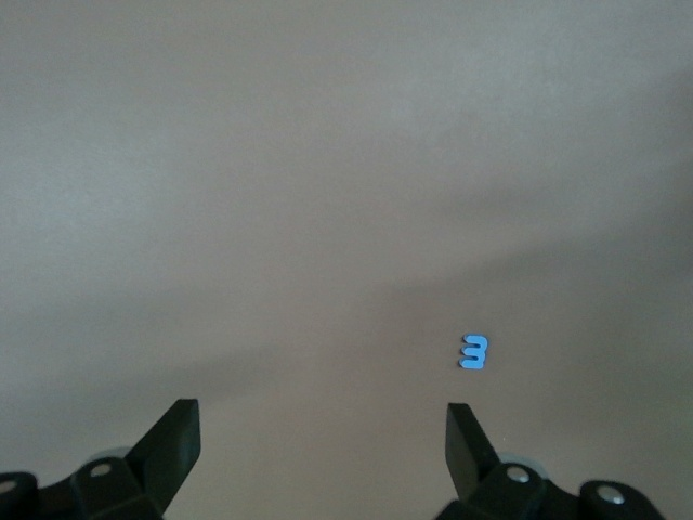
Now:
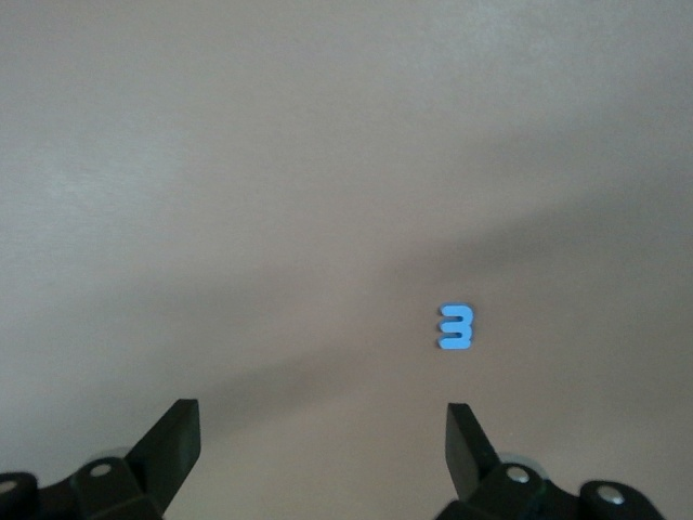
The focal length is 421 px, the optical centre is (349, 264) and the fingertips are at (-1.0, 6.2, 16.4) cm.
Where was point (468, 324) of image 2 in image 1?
[484, 349]
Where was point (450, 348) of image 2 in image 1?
[467, 367]
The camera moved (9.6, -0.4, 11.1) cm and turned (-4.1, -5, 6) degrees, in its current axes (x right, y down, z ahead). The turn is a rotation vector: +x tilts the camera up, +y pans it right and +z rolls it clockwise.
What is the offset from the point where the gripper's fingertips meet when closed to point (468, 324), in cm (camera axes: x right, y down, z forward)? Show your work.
Same point in image 1: (484, 349)
Lens distortion: small
Without the rotation = (484, 349) rotated by (4.1, 5, -6) degrees = (531, 304)
Parallax in x = 531 − 468 = 63 px
Pixels from centre = 531 − 349 = 182 px
Depth = (focal length × move right − pixels from centre × move ahead) / parallax = (421 × 9.6 − 182 × 11.1) / 63 = (4041.6 − 2020.2) / 63 = 2021.4 / 63 = 32.1 cm
Right of the camera = (x − centre x) × depth / focal length = (468 − 349) × 32.1 / 421 = 9.1 cm
Down from the camera = (y − centre y) × depth / focal length = (324 − 264) × 32.1 / 421 = 4.6 cm
From the fingertips = (right, down, depth) − fingertips = (9.1, 4.6, 32.1) − (-1.0, 6.2, 16.4) = (10.1, -1.6, 15.7) cm
Between the fingers? no
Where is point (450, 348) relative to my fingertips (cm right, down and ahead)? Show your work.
Same point in image 1: (467, 367)
Lens distortion: small
Without the rotation = (467, 367) rotated by (4.1, 5, -6) degrees = (515, 323)
Parallax in x = 515 − 450 = 65 px
Pixels from centre = 515 − 349 = 166 px
Depth = (focal length × move right − pixels from centre × move ahead) / parallax = (421 × 9.6 − 166 × 11.1) / 65 = (4041.6 − 1842.6) / 65 = 2199 / 65 = 33.8 cm
Right of the camera = (x − centre x) × depth / focal length = (450 − 349) × 33.8 / 421 = 8.1 cm
Down from the camera = (y − centre y) × depth / focal length = (348 − 264) × 33.8 / 421 = 6.7 cm
From the fingertips = (right, down, depth) − fingertips = (8.1, 6.7, 33.8) − (-1.0, 6.2, 16.4) = (9.1, 0.5, 17.4) cm
Between the fingers? no
